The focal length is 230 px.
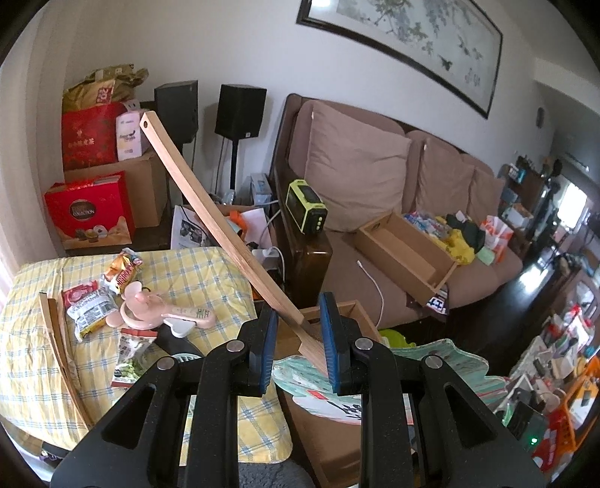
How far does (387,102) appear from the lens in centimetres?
106.4

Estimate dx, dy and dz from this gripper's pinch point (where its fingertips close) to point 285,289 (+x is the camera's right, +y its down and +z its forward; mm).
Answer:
(-33, 97, 503)

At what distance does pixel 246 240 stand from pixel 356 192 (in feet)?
1.560

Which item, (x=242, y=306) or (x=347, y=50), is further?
(x=347, y=50)

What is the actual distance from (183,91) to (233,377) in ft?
2.698

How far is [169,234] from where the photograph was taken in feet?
2.379

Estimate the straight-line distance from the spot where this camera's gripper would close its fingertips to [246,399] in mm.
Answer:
209

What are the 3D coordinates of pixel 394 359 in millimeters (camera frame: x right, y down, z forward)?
(34, 41, 68)

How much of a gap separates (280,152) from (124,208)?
2.387ft

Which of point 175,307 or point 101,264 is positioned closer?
point 175,307

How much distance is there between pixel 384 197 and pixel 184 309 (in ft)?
2.976

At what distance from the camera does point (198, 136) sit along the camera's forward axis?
93.9 centimetres

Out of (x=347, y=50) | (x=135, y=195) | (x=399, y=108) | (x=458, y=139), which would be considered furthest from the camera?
(x=458, y=139)

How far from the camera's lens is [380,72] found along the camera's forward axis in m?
0.945

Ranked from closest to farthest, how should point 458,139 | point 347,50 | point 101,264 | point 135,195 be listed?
point 101,264, point 135,195, point 347,50, point 458,139

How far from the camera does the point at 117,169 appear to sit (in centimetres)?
54.8

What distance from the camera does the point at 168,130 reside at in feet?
2.140

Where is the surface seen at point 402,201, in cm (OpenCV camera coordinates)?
(54.0, -21.1, 110.3)

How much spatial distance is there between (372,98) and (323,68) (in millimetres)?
322

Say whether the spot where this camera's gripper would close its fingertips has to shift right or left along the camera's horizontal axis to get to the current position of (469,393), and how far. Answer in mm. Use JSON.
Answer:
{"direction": "right", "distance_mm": 54}

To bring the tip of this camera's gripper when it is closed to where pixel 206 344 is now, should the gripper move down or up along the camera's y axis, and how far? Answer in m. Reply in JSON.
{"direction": "down", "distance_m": 0.114}

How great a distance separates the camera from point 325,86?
952 millimetres

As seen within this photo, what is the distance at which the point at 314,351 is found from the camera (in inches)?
4.42

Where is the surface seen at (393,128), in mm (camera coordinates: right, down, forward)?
(489, -580, 1006)

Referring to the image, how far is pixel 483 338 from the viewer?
108.7 cm

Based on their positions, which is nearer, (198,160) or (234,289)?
(234,289)

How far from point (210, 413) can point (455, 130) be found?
1905 mm
